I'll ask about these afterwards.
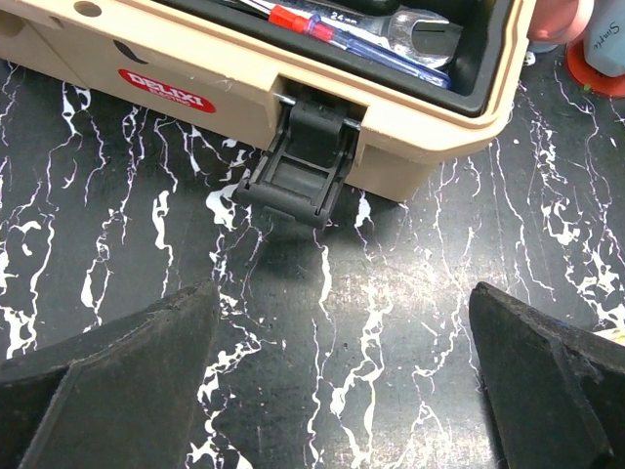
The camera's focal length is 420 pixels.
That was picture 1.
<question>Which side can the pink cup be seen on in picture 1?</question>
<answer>Right</answer>
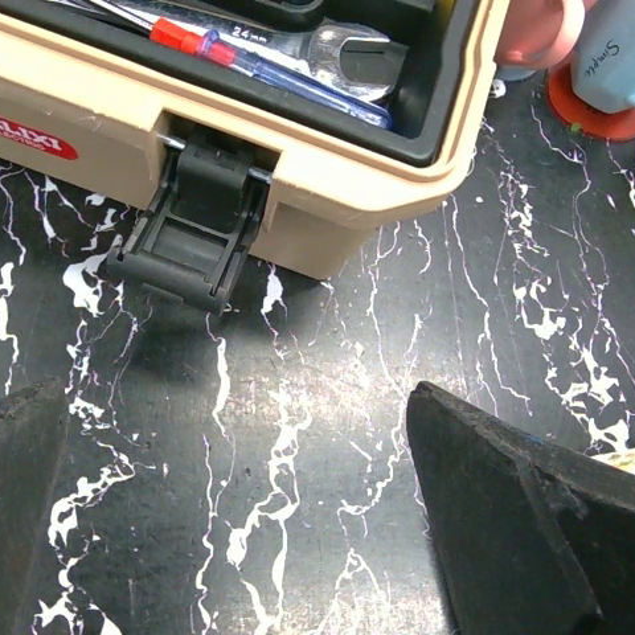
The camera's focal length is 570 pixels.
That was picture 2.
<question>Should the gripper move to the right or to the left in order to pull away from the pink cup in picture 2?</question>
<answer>Left</answer>
